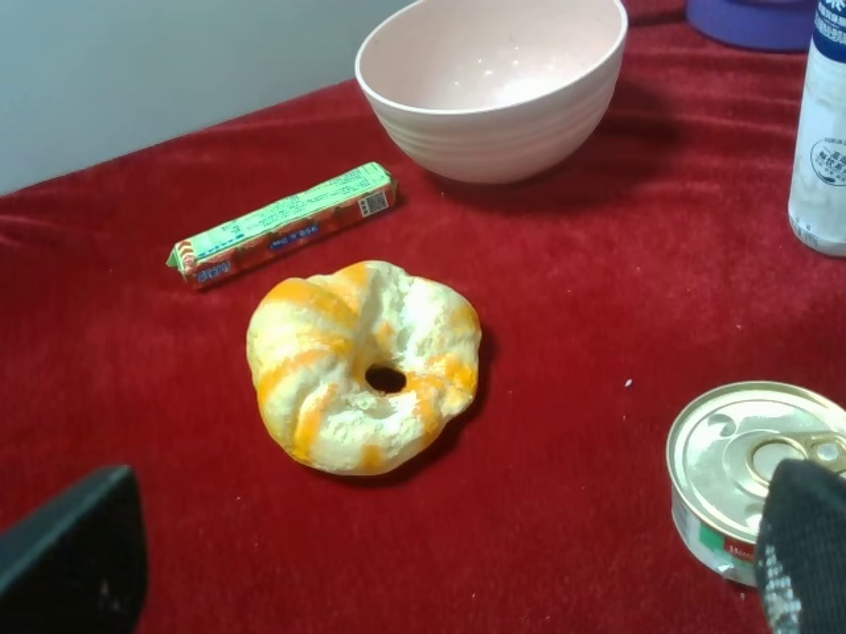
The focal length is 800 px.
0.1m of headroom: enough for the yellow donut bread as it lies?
Yes
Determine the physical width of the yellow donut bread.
0.100m
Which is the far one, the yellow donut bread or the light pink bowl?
The light pink bowl
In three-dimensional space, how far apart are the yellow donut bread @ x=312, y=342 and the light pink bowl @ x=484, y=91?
0.246m
